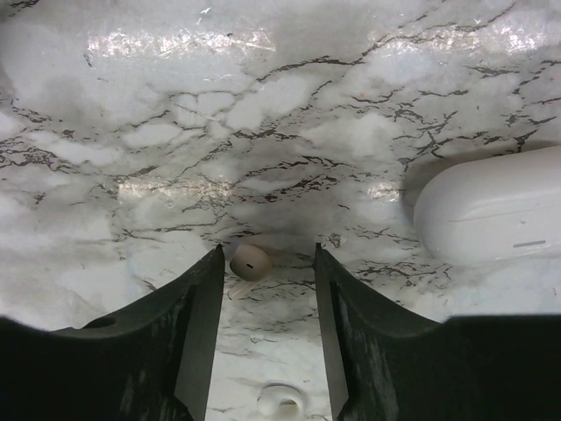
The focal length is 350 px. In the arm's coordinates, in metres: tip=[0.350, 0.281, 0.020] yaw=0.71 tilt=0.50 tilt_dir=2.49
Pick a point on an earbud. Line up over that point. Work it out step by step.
Earbud: pixel (250, 260)
Spot straight below the gripper: (270, 252)
Gap right in the picture ≈ -0.009 m
Gap up in the picture ≈ -0.004 m
Picture right, in the arm's axes = (cos(yaw), sin(yaw)) = (cos(0.71), sin(0.71)) = (0.758, 0.652)
Picture up, in the arm's axes = (-sin(yaw), cos(yaw)) = (-0.652, 0.758)
Move = gap right · picture right + gap up · picture up = -0.009 · (0.758, 0.652) + (-0.004) · (-0.652, 0.758) = (-0.004, -0.009) m
New position = tip + move = (0.350, 0.281) + (-0.004, -0.009) = (0.346, 0.272) m
Distance to move = √((-0.004)² + (-0.009)²) = 0.010 m
Lined up already (within 0.02 m)? 0.010 < 0.02, so yes
